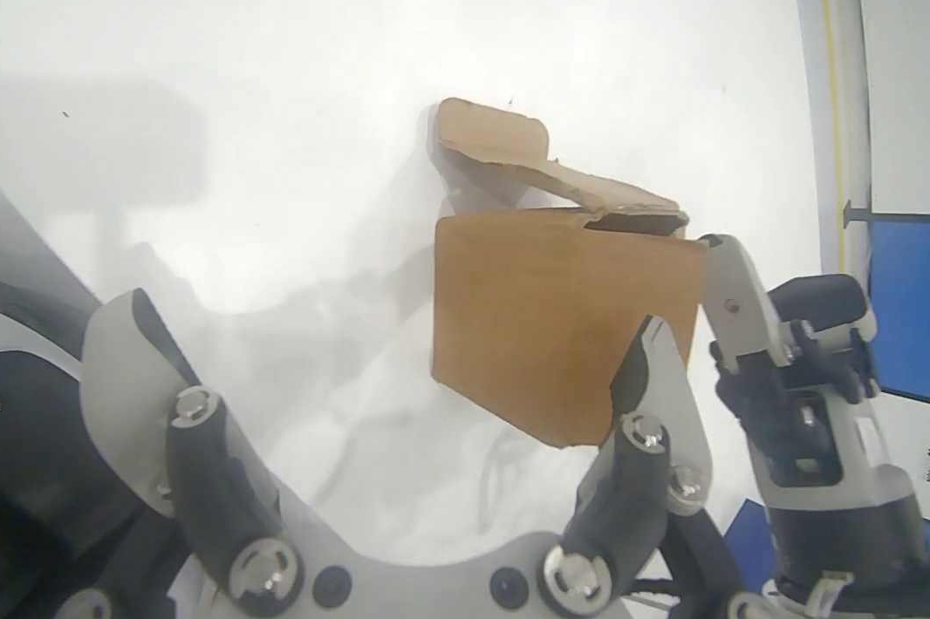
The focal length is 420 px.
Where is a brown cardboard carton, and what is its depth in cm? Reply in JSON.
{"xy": [543, 300], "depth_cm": 15.0}
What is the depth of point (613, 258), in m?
0.133
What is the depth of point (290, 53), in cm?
15.4
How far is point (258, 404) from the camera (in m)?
0.170
